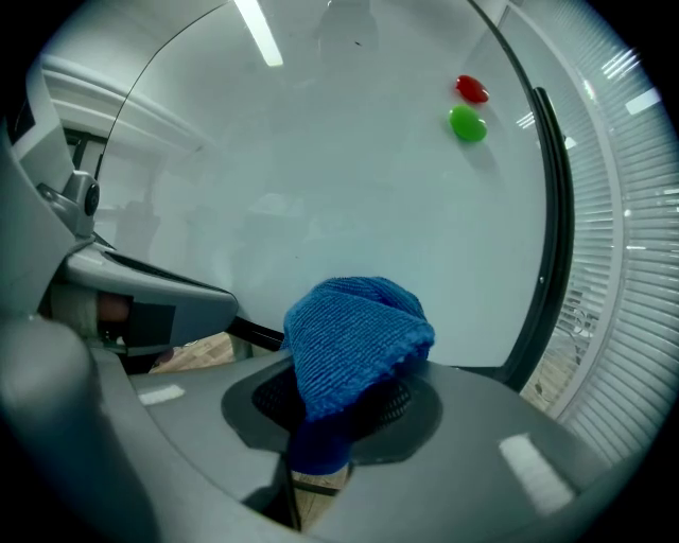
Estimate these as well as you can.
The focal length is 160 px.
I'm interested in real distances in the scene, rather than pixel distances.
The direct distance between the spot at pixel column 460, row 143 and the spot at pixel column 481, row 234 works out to 6.8 cm.
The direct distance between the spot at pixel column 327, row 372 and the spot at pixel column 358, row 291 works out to 4.4 cm.
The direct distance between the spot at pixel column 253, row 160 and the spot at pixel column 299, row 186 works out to 4.9 cm.
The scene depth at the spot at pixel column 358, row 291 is 8.7 cm.
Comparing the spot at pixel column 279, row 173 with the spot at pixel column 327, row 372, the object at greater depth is the spot at pixel column 279, row 173.
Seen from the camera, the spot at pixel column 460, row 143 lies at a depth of 8.1 cm.
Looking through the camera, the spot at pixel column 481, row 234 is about 9.0 cm away.
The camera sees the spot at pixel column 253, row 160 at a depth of 10.2 cm.
